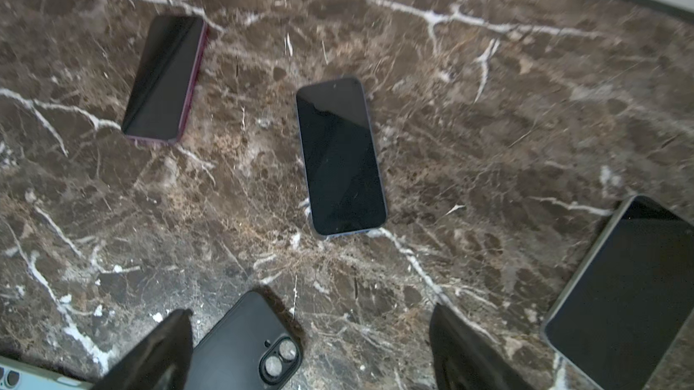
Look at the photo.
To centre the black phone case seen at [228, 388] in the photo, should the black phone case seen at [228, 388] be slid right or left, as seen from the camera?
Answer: right
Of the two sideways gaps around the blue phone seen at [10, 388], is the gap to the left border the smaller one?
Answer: yes
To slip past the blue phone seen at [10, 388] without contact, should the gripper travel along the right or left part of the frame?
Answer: right
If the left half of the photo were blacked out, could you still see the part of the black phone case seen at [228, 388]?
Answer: no
